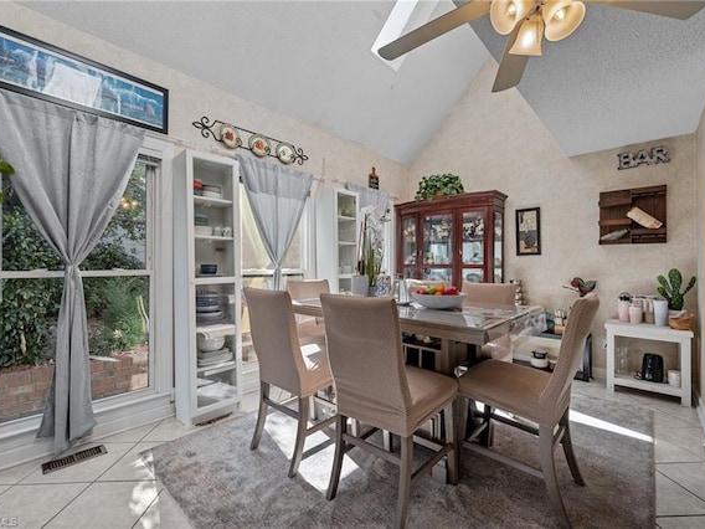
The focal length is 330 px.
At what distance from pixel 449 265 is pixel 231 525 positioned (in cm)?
330

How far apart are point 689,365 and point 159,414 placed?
4.12 meters

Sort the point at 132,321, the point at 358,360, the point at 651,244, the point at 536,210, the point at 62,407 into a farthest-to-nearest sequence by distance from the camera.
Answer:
1. the point at 536,210
2. the point at 651,244
3. the point at 132,321
4. the point at 62,407
5. the point at 358,360

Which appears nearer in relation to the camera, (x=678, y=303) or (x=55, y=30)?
(x=55, y=30)

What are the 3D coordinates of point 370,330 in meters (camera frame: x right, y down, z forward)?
(0.08, 0.27, 1.36)

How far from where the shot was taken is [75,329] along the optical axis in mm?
2068

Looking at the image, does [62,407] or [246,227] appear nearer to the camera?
[62,407]

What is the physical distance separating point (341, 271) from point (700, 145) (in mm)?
3359

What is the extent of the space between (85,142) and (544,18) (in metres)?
2.64

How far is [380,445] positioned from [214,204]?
219 centimetres

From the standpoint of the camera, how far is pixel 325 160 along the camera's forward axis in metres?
3.73

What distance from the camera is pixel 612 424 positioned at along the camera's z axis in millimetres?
2293

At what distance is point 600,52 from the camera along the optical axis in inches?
68.8

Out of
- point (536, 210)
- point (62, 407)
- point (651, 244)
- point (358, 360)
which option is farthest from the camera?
point (536, 210)

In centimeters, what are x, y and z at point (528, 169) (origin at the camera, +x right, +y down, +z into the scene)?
(204, -110, 377)

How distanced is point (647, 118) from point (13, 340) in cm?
466

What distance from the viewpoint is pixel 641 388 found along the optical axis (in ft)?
9.07

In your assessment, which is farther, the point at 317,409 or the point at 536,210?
the point at 536,210

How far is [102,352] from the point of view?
2.38m

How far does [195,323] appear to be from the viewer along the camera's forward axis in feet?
8.06

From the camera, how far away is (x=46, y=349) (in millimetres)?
2135

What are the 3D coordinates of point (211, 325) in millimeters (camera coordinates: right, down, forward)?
(-1094, 479, 2600)

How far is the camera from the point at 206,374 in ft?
8.29
